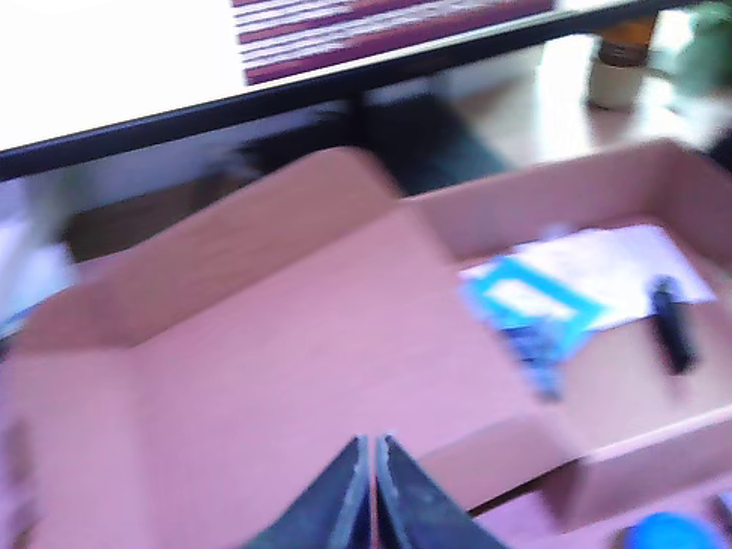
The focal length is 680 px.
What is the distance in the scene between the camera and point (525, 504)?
345mm

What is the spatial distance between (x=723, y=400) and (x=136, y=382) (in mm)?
344

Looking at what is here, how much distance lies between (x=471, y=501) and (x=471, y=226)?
214 millimetres

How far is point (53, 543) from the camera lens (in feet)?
1.02

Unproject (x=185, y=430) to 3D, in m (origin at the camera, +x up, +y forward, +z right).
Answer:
(-0.087, 0.371, -0.100)

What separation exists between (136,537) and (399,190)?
0.32 m

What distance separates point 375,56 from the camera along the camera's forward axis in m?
0.44

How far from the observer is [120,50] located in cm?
36.7

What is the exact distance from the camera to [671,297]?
0.43m

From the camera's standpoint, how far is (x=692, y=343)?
0.41 metres

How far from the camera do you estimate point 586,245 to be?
49.1cm

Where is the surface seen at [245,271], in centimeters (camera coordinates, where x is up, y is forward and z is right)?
(0.2, 41.3, -7.3)

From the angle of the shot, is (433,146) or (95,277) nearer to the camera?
(95,277)

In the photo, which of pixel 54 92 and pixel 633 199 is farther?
pixel 633 199

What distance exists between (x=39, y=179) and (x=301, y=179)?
19.4 centimetres

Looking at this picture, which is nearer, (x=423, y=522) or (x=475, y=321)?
(x=423, y=522)

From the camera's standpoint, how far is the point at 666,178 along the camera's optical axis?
1.607ft

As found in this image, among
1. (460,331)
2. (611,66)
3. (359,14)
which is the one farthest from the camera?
(611,66)

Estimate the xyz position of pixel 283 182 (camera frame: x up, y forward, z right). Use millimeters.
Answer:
(51, 381, -46)

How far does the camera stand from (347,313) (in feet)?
1.26

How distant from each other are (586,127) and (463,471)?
1.450ft

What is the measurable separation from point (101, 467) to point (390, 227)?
0.21 metres

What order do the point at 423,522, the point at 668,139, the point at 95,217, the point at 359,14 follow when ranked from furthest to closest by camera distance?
the point at 95,217 > the point at 668,139 > the point at 359,14 > the point at 423,522
